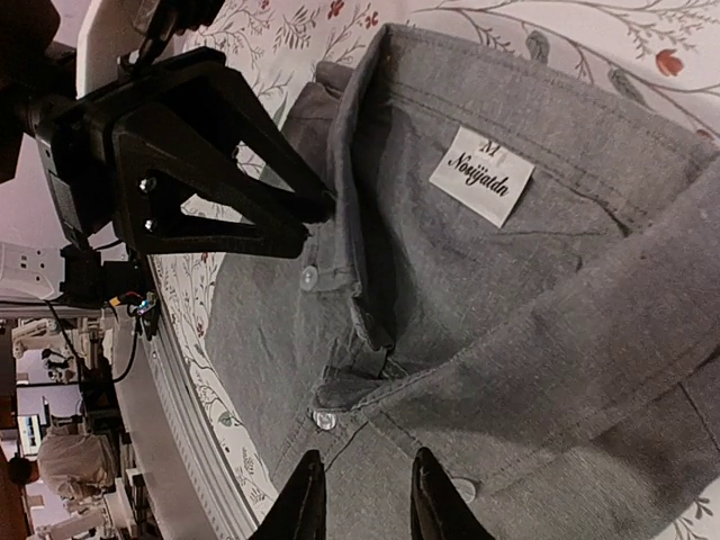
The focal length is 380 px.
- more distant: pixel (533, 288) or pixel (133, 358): Pixel (133, 358).
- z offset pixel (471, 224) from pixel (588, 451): 32 millimeters.
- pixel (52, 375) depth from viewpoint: 2902 millimeters.
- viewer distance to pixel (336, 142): 139 millimeters.
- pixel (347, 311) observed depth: 159 millimeters.
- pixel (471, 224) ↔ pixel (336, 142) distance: 59 millimeters.
